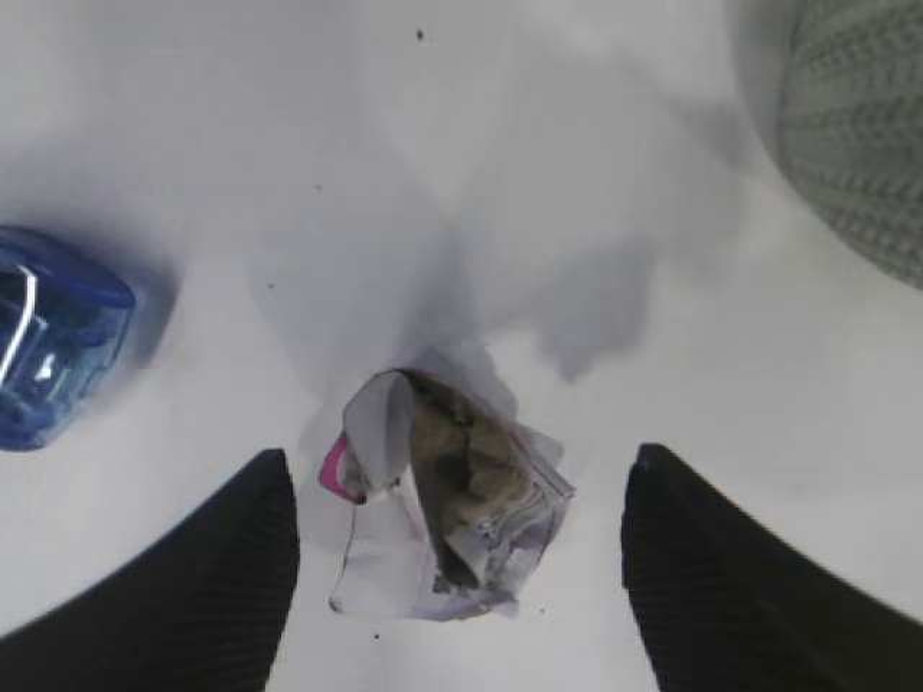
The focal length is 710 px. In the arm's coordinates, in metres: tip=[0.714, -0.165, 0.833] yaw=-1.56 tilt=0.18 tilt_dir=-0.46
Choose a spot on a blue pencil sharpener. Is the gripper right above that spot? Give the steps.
Blue pencil sharpener: at (65, 306)
Spot straight below the gripper: (452, 442)
Error right in the picture ≈ -0.069 m
Error up in the picture ≈ 0.025 m
Picture right, in the arm's axes = (cos(yaw), sin(yaw)) = (cos(-1.56), sin(-1.56)) = (0.011, -1.000)
Picture up, in the arm's axes = (-sin(yaw), cos(yaw)) = (1.000, 0.011)
Move = error right × picture right + error up × picture up = -0.069 × (0.011, -1.000) + 0.025 × (1.000, 0.011) = (0.024, 0.069) m
Target = tip + move = (0.714, -0.165) + (0.024, 0.069) = (0.738, -0.096) m
Length of the move = √(0.024² + 0.069²) = 0.073 m
Lined up (within 0.02 m)? 0.073 ≥ 0.02, so no
